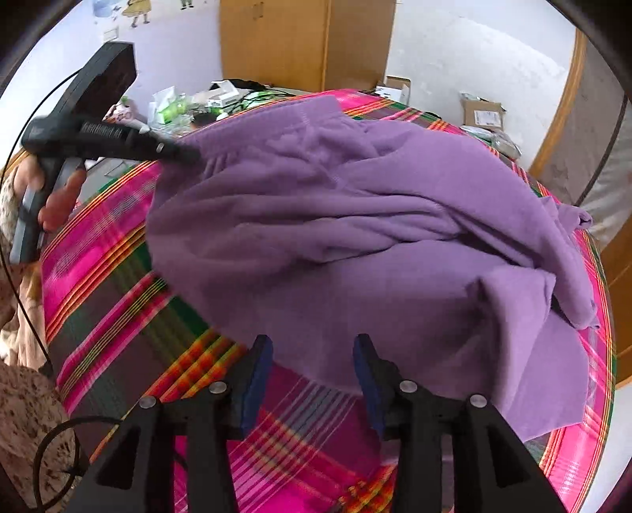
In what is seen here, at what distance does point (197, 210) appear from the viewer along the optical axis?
6.51 inches

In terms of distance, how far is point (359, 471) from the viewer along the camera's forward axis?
9.6 centimetres

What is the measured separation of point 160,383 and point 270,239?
0.378ft

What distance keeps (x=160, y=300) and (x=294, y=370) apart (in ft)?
0.34

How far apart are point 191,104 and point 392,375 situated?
3.218 ft

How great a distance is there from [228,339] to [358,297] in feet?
0.27

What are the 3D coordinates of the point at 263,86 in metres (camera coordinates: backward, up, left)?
(-0.754, 0.786, 0.205)

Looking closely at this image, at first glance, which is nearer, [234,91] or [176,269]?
[176,269]

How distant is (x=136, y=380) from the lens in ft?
0.37

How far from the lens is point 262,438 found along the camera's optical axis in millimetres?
105

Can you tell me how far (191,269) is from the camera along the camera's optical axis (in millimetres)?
149

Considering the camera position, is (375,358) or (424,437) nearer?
(424,437)

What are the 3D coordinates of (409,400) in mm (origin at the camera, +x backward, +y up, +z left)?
(-66, -39, -30)

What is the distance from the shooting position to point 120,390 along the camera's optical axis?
0.350ft

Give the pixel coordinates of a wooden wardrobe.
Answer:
(304, 40)

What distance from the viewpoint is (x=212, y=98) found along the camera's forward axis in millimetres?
594

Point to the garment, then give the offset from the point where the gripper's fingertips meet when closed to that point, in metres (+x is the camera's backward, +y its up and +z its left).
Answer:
(356, 237), offset (-0.026, 0.062, -0.027)

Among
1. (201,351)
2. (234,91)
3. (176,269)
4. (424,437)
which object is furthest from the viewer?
(234,91)

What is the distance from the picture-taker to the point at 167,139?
152mm
